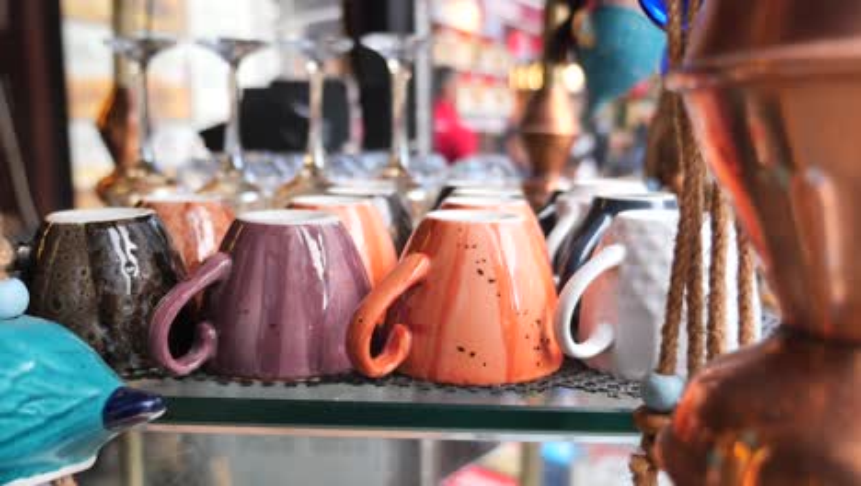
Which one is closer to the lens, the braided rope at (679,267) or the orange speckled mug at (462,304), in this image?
The braided rope.
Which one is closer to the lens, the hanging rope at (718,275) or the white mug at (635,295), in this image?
The hanging rope.
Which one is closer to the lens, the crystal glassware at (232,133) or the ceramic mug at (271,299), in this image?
The ceramic mug.
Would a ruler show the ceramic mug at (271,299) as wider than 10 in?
no
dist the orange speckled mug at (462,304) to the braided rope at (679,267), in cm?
Just about 20.0 cm.
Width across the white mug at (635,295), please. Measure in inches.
About 4.3 in, judging by the image.
